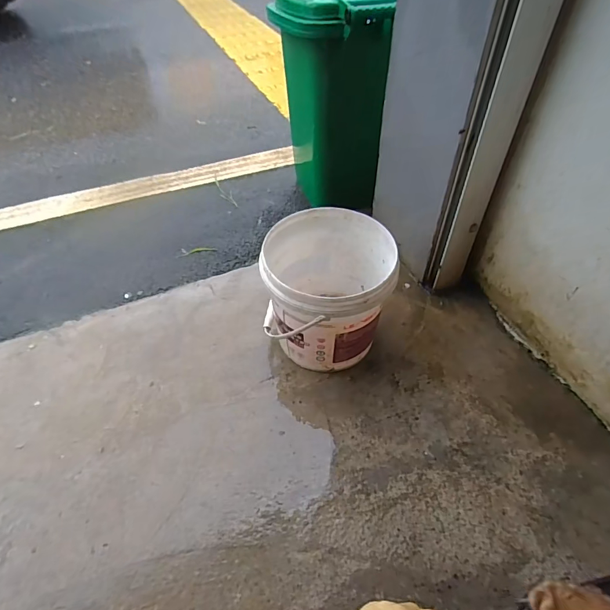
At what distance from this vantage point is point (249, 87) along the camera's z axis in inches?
92.64

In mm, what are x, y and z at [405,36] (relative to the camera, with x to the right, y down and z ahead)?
(209, -562, 824)

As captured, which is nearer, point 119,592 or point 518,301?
point 119,592

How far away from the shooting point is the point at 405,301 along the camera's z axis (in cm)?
104.0

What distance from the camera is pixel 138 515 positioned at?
70.6 centimetres

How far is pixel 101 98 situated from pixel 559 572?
2.909 m

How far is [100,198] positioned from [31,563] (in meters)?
1.254

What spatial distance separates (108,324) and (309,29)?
2.995ft

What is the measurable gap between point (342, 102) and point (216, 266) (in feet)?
1.908

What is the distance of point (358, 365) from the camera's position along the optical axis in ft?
3.000

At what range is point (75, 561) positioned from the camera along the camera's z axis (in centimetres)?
66.4

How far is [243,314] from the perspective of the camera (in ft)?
3.299

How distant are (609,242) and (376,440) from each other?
55.9 cm

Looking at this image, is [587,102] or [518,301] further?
[518,301]

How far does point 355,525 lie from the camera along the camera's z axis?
69.2cm

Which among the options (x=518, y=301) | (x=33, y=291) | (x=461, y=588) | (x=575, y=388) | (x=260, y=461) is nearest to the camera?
(x=461, y=588)

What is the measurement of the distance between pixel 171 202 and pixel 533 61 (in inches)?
45.95

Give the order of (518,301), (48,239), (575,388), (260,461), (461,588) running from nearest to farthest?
(461,588), (260,461), (575,388), (518,301), (48,239)

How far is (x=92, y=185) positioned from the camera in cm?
163.6

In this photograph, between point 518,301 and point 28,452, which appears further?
point 518,301

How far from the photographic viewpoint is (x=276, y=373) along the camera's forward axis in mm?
898

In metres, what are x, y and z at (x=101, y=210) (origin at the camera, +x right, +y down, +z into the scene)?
(-0.741, -0.343, 1.437)

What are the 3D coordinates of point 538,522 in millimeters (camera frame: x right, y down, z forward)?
(409, 381, 690)
